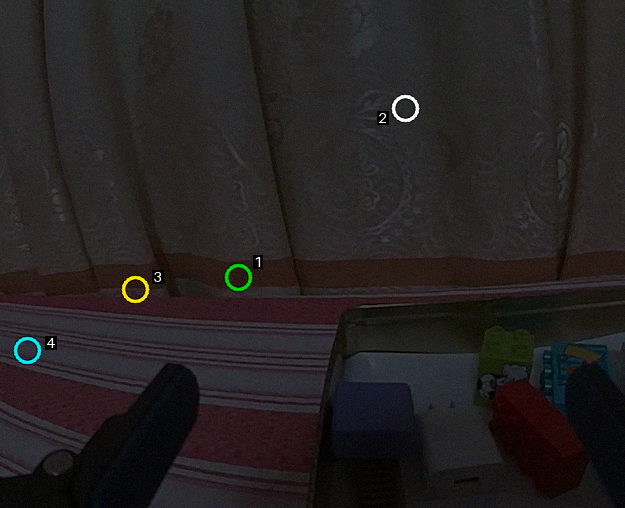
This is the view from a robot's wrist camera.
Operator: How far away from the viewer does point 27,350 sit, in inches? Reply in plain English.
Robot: It's 14.6 inches away.
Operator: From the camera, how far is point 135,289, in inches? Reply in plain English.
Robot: The depth is 18.7 inches.
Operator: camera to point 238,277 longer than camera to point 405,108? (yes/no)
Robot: Yes.
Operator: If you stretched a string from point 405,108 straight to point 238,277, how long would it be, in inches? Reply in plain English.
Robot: I get 9.3 inches.
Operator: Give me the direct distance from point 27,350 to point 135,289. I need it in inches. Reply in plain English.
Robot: About 5.8 inches.
